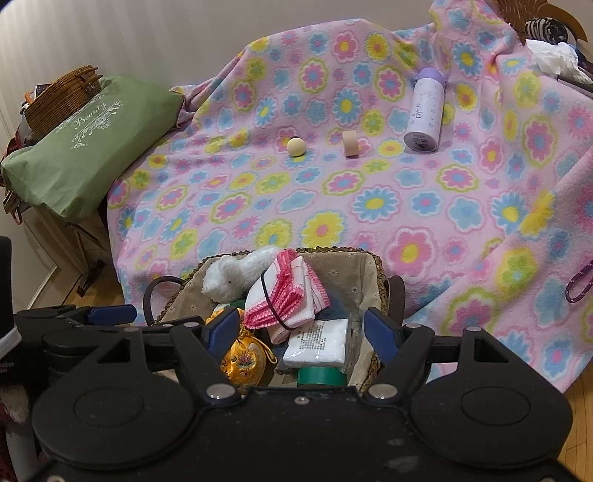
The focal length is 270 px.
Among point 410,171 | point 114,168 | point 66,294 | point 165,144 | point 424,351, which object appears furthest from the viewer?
point 66,294

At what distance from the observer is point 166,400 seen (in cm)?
4.8

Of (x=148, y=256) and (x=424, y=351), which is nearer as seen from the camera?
(x=424, y=351)

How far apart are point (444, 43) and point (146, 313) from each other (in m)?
0.663

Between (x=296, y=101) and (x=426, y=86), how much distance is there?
0.906ft

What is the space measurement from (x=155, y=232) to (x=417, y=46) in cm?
64.8

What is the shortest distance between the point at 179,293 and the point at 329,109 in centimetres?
45.7

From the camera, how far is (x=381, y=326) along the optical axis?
0.336ft

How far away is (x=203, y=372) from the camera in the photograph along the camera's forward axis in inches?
2.43

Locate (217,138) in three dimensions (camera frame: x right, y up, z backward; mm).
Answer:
(-210, 257, -625)

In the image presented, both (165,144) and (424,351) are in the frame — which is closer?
(424,351)

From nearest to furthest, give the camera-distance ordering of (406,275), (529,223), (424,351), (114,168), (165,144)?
1. (424,351)
2. (529,223)
3. (406,275)
4. (114,168)
5. (165,144)

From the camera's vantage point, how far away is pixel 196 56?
0.594 meters

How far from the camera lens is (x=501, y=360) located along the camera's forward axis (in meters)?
0.063

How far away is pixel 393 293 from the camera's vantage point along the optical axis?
0.208m

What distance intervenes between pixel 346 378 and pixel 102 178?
0.586 meters

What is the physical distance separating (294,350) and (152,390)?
213mm

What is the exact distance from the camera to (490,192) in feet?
1.060

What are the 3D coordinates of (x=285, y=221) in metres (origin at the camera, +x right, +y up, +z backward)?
(-0.023, 0.029, -0.372)

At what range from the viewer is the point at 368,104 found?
1.664 ft

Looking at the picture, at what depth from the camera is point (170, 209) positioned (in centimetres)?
49.3

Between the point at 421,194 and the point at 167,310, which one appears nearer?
the point at 167,310

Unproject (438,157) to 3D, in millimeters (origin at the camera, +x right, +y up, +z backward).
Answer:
(230, 147, -420)
